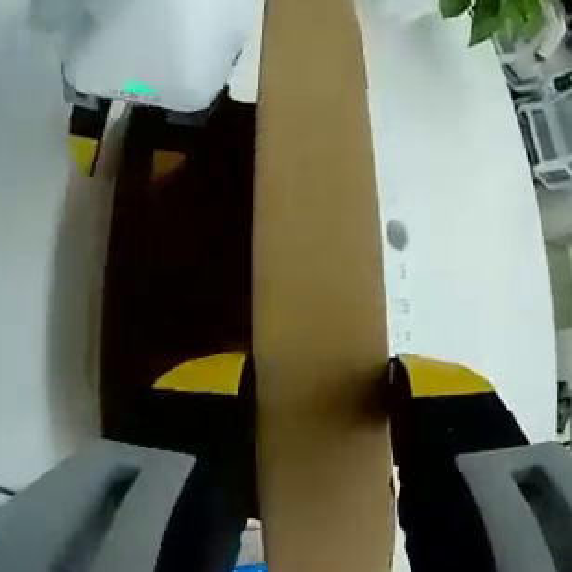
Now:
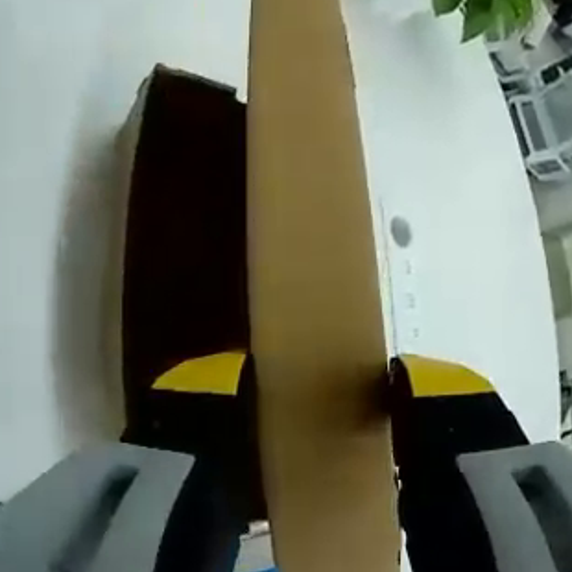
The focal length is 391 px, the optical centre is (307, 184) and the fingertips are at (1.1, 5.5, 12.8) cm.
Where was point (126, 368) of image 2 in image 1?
[103, 366]
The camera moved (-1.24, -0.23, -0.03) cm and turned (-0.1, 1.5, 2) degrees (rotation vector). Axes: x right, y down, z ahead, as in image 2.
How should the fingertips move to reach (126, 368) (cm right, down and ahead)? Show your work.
Same point in image 1: (103, 366)
Lens distortion: too large to triangulate
Depth by eye ≈ 15.9 cm
Right of the camera ≈ -8.8 cm
Down from the camera ≈ 8.9 cm
From the fingertips = (right, down, depth) − fingertips = (-8.8, 8.9, 15.9) − (1.1, 5.5, 12.8) = (-9.9, 3.4, 3.1) cm
Between the fingers? no
